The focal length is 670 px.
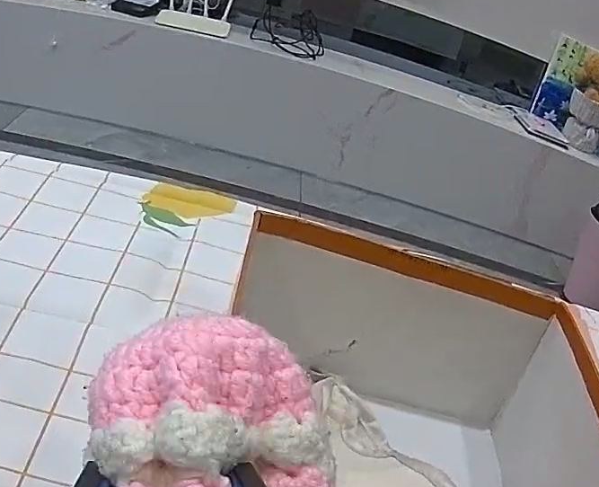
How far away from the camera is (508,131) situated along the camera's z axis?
1.75m

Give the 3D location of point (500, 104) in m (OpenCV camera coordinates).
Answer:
(0.611, -0.420, 1.936)

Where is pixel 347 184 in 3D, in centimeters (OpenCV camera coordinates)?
(13.4, -16.1, 183.9)

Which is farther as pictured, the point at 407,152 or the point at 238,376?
the point at 407,152

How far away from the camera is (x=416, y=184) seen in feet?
6.02

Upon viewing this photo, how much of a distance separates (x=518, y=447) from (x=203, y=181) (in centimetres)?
128.6

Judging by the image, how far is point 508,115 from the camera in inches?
73.93

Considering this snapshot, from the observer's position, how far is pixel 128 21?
5.346 feet

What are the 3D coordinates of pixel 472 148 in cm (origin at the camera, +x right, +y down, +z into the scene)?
(47.4, -26.0, 178.0)

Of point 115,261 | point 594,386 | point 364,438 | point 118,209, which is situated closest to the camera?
point 594,386

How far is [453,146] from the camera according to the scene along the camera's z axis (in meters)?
1.78

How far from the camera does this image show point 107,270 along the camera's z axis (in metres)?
0.49

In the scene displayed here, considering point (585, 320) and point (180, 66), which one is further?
point (180, 66)

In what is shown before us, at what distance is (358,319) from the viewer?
431 mm

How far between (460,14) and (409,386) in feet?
5.39

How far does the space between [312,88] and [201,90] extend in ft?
0.94

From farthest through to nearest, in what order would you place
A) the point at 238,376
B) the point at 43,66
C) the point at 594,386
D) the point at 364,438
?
the point at 43,66, the point at 364,438, the point at 594,386, the point at 238,376

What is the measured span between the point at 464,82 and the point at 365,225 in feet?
2.08

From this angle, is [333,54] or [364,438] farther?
[333,54]

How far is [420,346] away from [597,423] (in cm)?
13.7

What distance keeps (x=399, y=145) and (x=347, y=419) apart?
4.743ft

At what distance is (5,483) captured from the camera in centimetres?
30.6

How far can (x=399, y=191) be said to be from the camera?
1.85 meters
